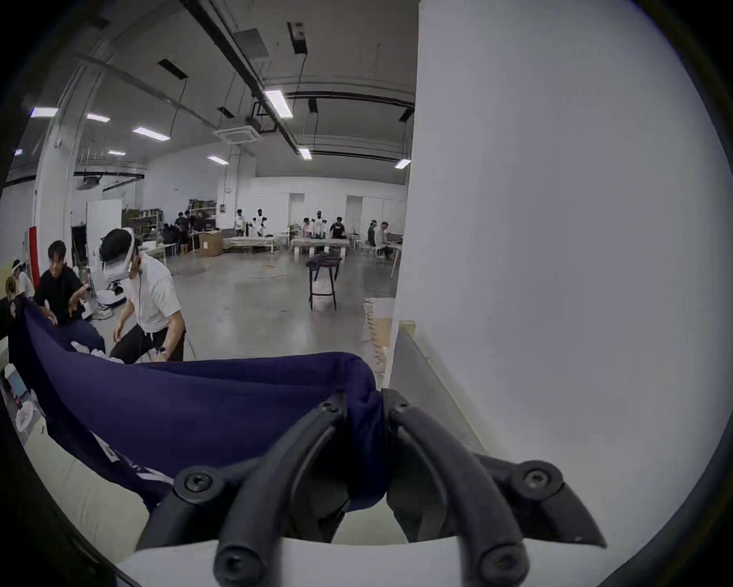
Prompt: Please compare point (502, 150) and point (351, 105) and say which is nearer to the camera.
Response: point (502, 150)

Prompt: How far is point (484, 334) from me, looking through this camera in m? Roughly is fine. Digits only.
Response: 0.5

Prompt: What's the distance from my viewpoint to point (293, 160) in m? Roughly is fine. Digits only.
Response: 6.3

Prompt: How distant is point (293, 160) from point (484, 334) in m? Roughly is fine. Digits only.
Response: 7.9

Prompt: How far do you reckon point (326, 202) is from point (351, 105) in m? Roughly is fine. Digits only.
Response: 3.4

